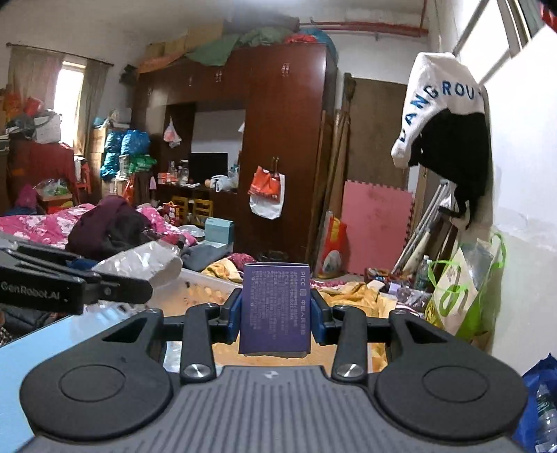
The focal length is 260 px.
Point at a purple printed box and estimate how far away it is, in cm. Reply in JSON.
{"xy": [274, 310], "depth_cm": 11.5}
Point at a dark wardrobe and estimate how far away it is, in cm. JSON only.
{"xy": [279, 139], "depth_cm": 229.4}
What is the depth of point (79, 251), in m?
0.963
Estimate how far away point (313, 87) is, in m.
2.081
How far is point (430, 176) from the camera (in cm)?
218.5
